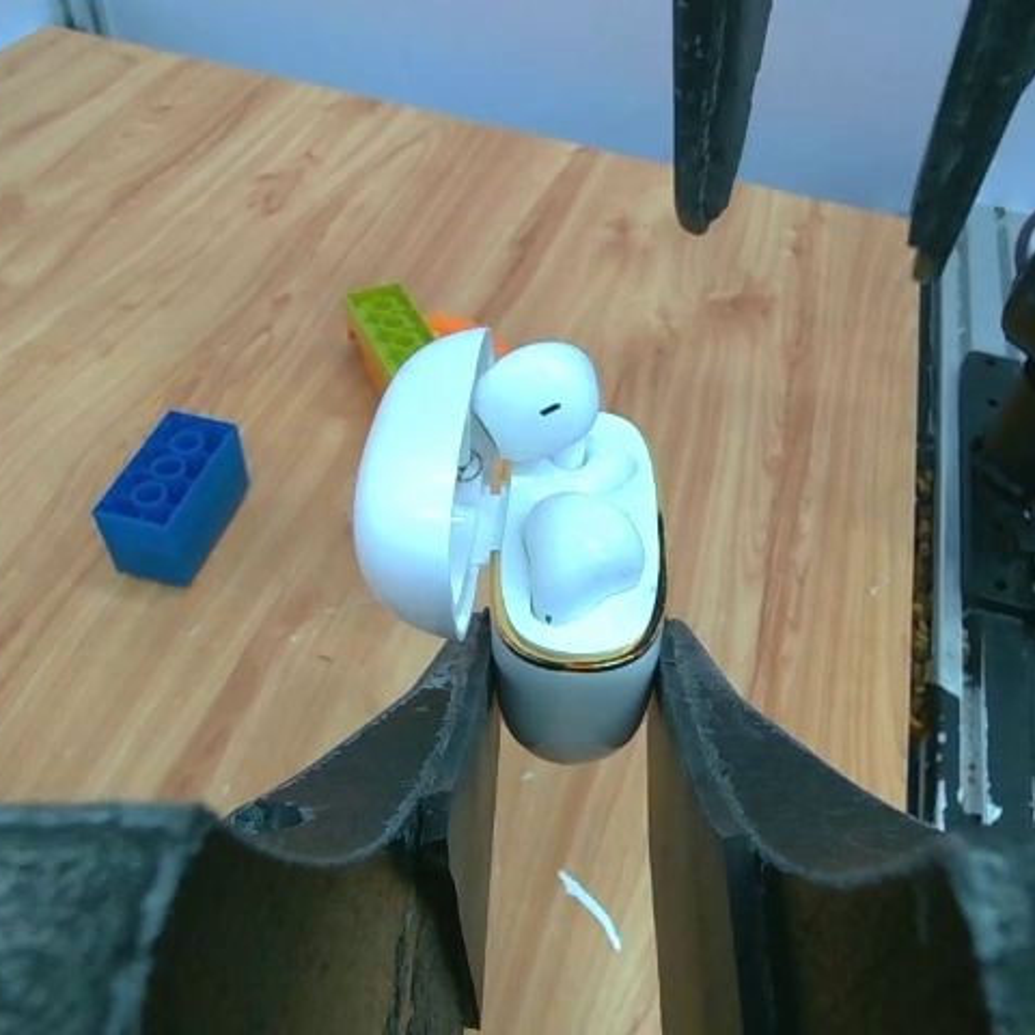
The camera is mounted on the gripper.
Does the blue brick at pixel (171, 497) measure less than 1.9 centimetres from side to side?
=> no
What's the distance between the blue brick at pixel (171, 497) and the green brick at pixel (393, 328)? [cm] No need to be exact. Spell it out.
=> fifteen centimetres
From this vantage point, how far off is the charging case? [cm] No need to be exact. Spell it out.
=> eleven centimetres
What length does the blue brick at pixel (171, 497) have? [cm] No need to be exact. Spell it out.
=> eight centimetres
Depth of the green brick at pixel (393, 328) from the viewer? [cm] No need to be exact. Spell it out.
=> forty-eight centimetres
Find the distance between the blue brick at pixel (171, 497) and the camera. [cm] No need to be exact. Spell it out.
=> thirty-nine centimetres
